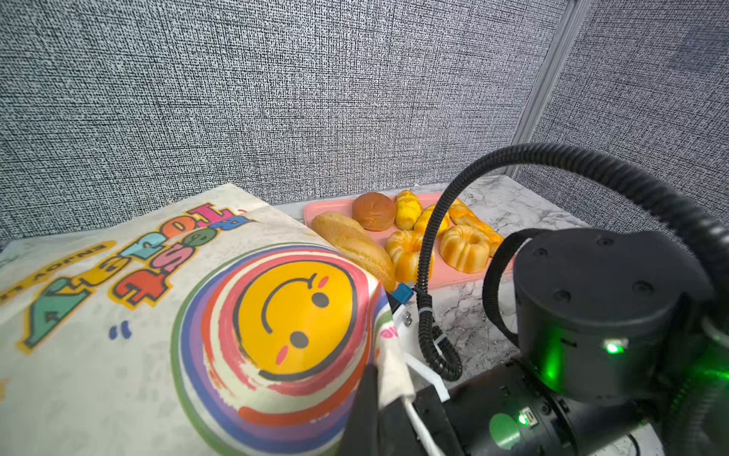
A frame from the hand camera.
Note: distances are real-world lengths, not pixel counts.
Calculate the distance from the spot at <481, 88> to the spot at <322, 338>. The estimated distance from the spot at <322, 338> to the spot at <481, 88> is 29.9 inches.
How far off is the spot at <418, 64> from whoever took this picture? From where the picture was taken, the spot at <418, 64> is about 22.3 inches away.
Is it the case that the spot at <481, 88> is closer to the camera than the spot at <239, 51>? No.
What distance is the spot at <560, 24> from the camera at? The depth of the spot at <560, 24> is 25.9 inches.
quick q: the spot at <294, 93> farther from cam than the spot at <322, 338>? Yes.
Estimate how far from the lens the spot at <519, 295> is. The estimated depth of the spot at <519, 295> from the camera is 4.4 inches.
